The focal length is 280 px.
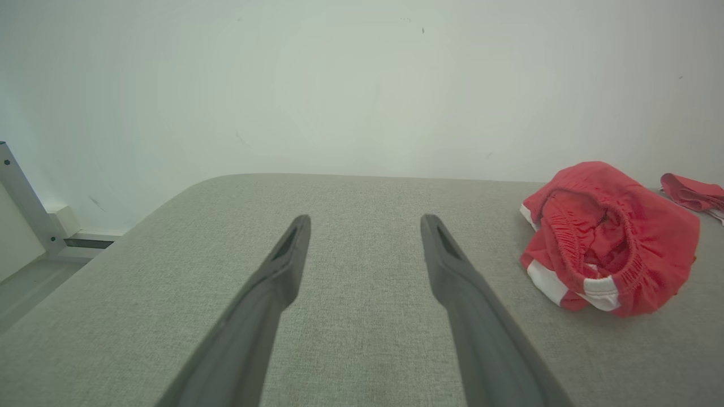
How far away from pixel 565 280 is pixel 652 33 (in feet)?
2.102

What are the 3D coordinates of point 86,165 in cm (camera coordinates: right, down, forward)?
(-71.8, -13.0, 69.3)

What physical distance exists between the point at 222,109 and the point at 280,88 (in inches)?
5.72

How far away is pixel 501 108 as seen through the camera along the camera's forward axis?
0.585 metres

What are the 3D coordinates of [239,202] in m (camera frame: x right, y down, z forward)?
(-0.175, -0.019, 0.397)

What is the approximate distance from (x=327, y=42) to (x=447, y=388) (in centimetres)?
60.2

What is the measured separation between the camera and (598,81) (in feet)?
1.801

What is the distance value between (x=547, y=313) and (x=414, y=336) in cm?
11.9

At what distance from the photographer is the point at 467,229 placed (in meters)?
0.327

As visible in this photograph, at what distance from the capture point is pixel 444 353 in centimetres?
20.7

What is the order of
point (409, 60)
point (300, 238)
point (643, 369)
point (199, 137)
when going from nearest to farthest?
point (300, 238), point (643, 369), point (409, 60), point (199, 137)

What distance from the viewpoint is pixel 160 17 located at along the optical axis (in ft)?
1.761

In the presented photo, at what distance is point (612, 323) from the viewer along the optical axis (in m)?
0.223

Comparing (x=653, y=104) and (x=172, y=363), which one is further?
(x=653, y=104)

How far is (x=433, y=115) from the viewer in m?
0.599

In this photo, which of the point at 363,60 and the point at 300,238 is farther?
the point at 363,60

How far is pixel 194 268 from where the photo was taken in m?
0.280
